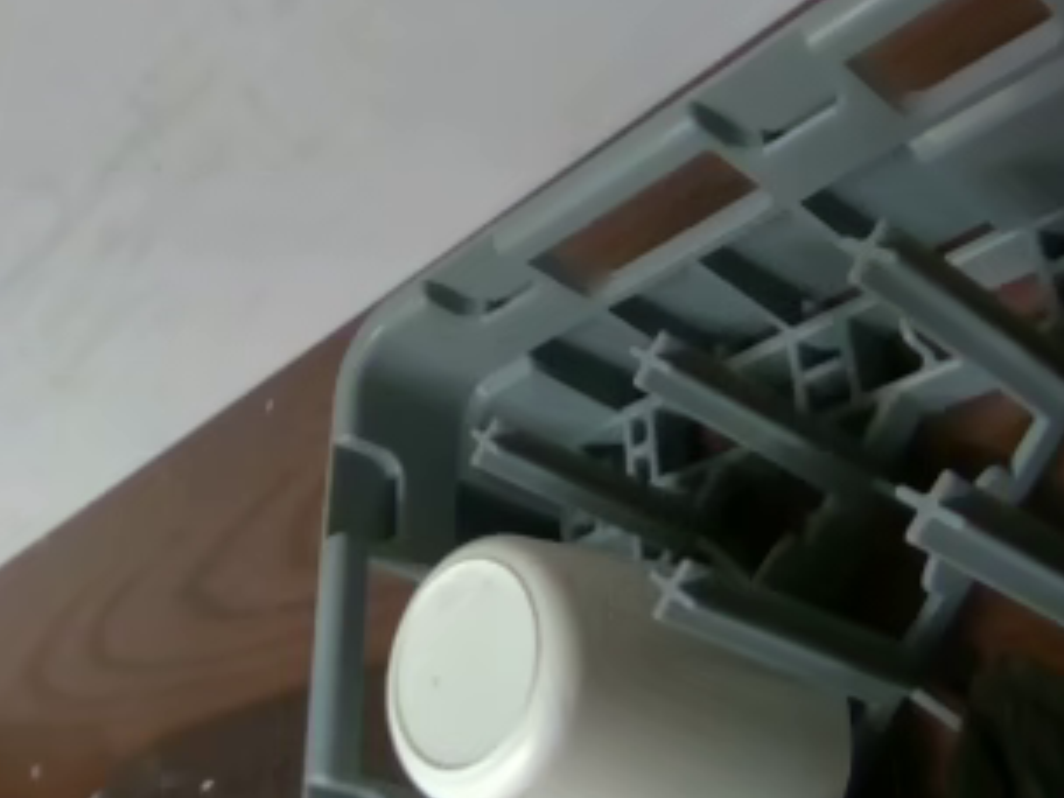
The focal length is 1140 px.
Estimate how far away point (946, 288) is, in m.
0.218
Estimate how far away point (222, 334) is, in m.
0.582
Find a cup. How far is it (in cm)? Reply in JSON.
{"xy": [614, 722], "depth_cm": 21.8}
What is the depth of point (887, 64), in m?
0.247
